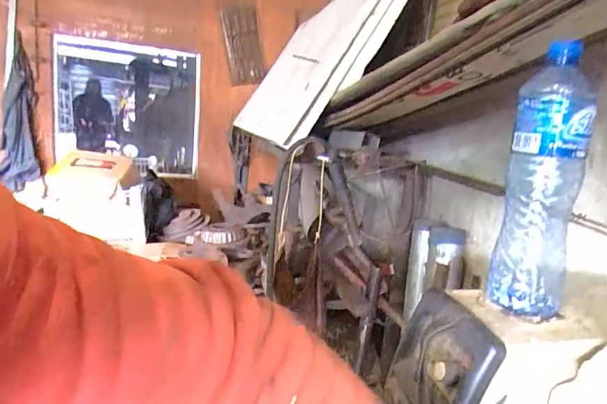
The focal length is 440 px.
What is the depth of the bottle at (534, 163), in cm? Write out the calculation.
Edge pixels: (566, 40), (520, 316)
Physical size ≈ 29.4 cm
Size in the image = √((566 − 520)² + (316 − 40)²) = 280 px
Distance from the camera = focal length × physical size ÷ size in the image = 440 × 29.4 ÷ 280 = 46.2 cm
